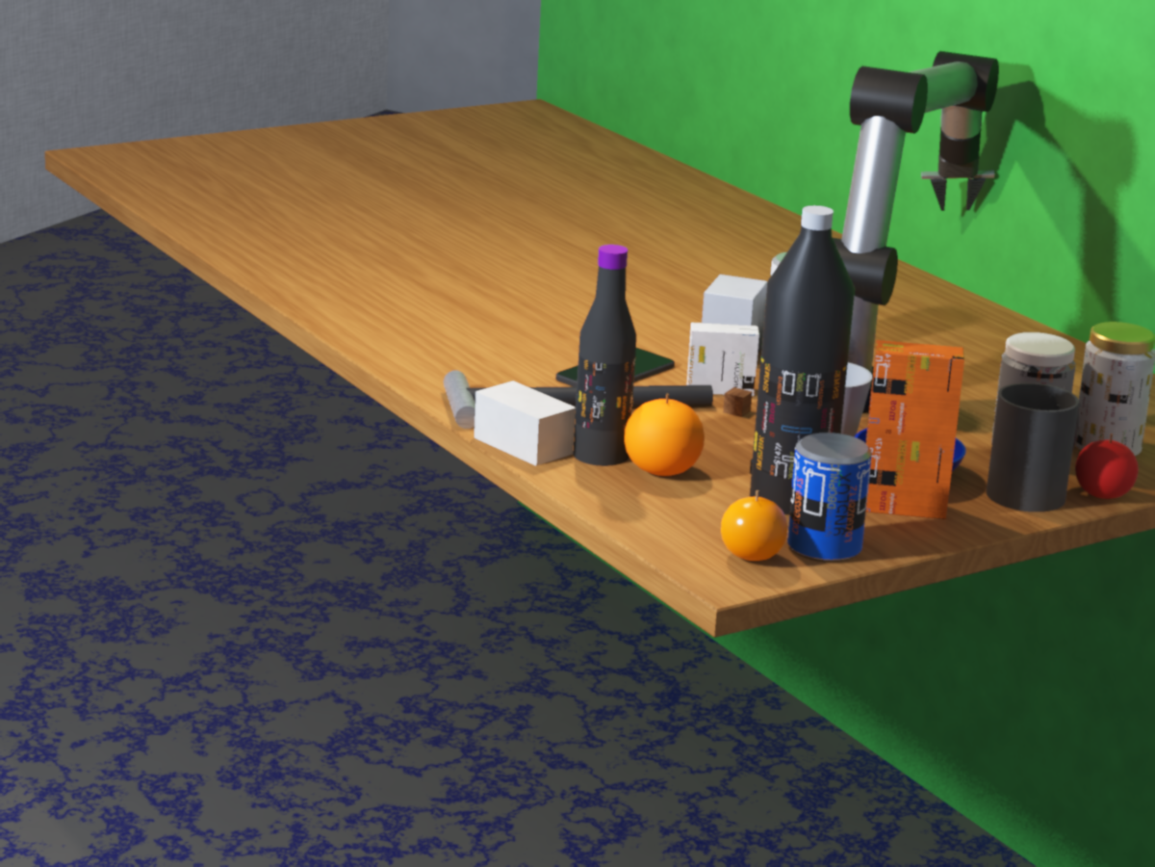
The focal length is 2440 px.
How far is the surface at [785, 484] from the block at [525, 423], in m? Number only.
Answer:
0.29
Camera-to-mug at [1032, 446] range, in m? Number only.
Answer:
2.51
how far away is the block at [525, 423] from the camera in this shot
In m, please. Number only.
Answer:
2.58
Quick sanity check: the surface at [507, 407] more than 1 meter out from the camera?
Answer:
yes
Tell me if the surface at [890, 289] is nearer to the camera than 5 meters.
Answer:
yes
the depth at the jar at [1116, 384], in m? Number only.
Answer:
2.64
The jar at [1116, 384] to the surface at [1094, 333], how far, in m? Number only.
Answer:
0.06
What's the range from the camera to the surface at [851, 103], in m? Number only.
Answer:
2.71
